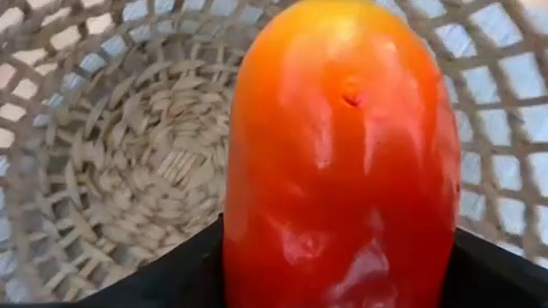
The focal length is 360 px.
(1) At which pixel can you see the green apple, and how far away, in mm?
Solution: I can't see the green apple here.
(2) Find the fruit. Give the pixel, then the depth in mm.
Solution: (339, 174), 68 millimetres
